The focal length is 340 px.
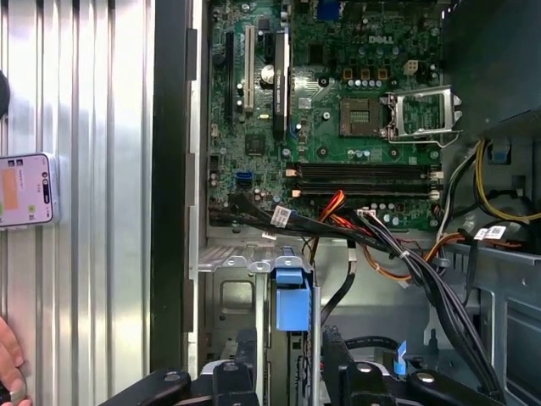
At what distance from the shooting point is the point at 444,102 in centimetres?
33.5

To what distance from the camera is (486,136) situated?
329mm

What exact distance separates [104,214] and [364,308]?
11.97 inches

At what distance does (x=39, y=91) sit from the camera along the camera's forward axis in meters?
0.370

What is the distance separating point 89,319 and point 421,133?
40.7 cm

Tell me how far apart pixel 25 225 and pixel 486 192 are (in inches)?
19.72

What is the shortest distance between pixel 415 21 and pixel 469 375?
0.357 metres

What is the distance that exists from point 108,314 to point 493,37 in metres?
0.461

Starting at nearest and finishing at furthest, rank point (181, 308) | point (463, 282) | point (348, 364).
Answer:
1. point (348, 364)
2. point (181, 308)
3. point (463, 282)

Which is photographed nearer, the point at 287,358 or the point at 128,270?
the point at 287,358

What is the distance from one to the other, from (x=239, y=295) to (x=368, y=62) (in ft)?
0.933

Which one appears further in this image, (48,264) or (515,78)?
(48,264)

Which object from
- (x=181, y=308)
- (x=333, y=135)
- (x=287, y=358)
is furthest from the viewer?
(x=333, y=135)

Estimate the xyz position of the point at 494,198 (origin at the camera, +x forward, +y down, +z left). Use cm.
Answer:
(36.4, -0.5, -24.4)

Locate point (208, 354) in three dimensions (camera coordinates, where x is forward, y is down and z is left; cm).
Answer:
(35.9, 16.4, 6.7)

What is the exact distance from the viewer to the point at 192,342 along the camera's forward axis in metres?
0.201

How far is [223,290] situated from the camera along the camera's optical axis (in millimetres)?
364

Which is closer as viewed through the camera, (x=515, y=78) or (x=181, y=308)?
(x=181, y=308)

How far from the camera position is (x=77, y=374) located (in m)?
0.368

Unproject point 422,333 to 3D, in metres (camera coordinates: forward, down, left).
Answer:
(0.369, 0.145, -0.169)

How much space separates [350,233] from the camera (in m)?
0.288

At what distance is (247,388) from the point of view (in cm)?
9.5

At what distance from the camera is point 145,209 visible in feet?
1.212
